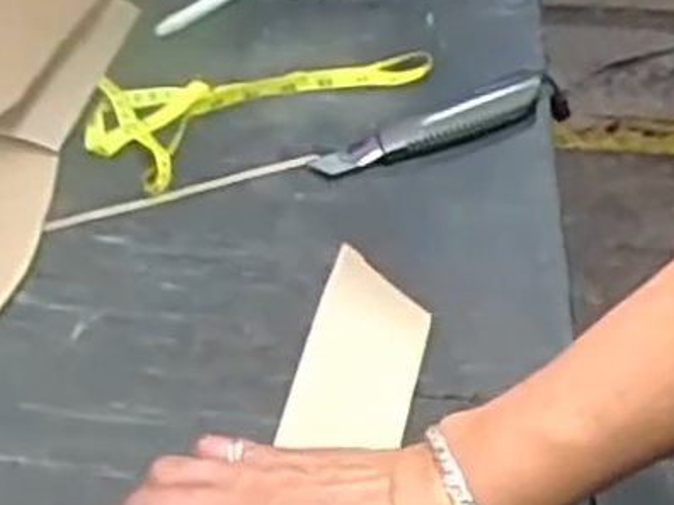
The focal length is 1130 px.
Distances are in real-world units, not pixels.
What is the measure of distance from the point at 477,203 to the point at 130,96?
0.842 ft

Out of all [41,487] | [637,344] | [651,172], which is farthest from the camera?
[651,172]

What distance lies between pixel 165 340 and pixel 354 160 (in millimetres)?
186

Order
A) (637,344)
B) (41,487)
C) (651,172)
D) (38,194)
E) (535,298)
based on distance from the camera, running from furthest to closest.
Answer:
(651,172) > (38,194) > (535,298) > (41,487) > (637,344)

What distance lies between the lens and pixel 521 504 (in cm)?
43.2

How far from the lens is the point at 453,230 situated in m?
0.667

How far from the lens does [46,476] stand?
54.7 cm

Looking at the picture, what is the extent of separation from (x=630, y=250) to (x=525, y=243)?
144.1 cm

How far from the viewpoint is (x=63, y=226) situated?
682 millimetres

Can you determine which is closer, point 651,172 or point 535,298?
point 535,298

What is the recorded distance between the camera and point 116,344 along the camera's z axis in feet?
1.997

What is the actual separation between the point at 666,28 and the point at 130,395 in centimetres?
182.4

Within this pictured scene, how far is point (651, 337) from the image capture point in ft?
1.386

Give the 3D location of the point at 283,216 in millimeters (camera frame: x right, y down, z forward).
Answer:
(-33, -22, 687)

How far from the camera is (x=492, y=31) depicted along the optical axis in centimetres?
85.4

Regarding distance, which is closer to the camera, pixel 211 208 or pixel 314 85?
pixel 211 208

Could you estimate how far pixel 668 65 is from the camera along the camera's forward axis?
7.147ft

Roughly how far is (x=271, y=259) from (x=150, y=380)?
113mm

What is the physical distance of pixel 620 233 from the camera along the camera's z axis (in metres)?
2.076

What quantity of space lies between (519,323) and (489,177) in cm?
13.6

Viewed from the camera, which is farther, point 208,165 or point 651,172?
point 651,172

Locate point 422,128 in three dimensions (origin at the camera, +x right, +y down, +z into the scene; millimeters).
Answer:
(56, -81, 736)

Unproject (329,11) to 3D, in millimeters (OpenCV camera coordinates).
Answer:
(-6, -187, 873)
